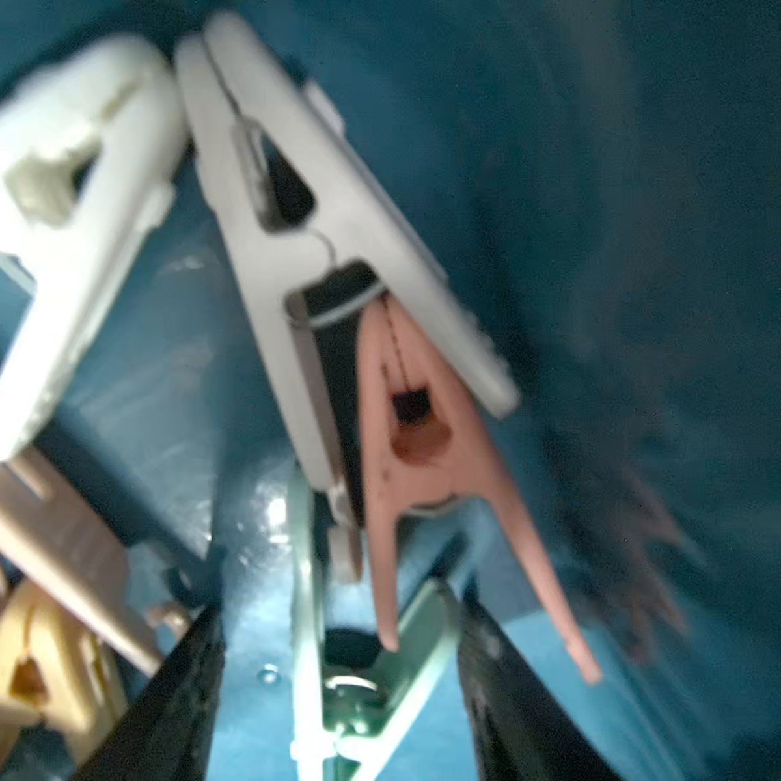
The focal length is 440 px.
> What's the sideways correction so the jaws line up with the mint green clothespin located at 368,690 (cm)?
right by 0.8 cm
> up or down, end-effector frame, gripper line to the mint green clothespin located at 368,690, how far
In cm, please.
down by 0.7 cm
